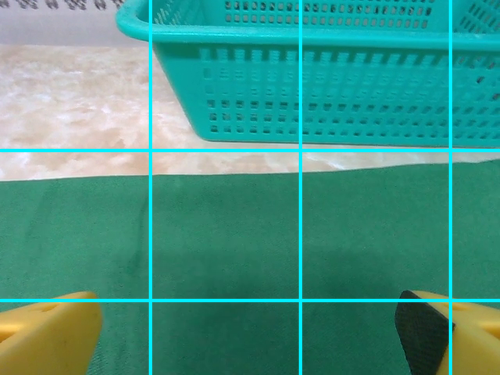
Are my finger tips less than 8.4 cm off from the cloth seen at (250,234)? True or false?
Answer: False
